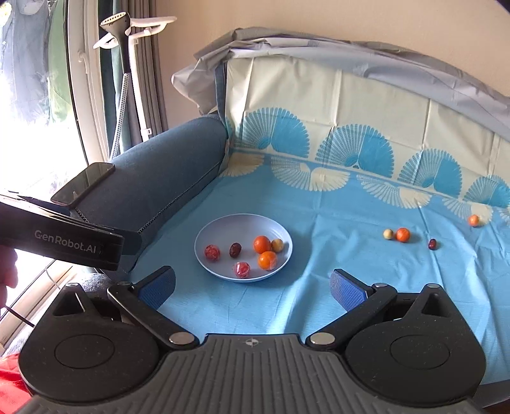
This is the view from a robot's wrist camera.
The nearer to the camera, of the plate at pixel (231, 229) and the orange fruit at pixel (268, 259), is the orange fruit.
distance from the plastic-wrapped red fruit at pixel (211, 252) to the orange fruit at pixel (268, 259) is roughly 108 mm
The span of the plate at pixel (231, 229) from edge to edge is 194 mm.
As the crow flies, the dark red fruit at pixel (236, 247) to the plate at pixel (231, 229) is 72 mm.
